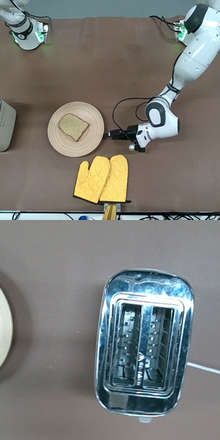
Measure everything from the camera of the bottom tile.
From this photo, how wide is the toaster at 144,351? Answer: 15.2 cm
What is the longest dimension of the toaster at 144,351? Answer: 24.6 cm
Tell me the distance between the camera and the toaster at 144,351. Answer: 43.2 cm
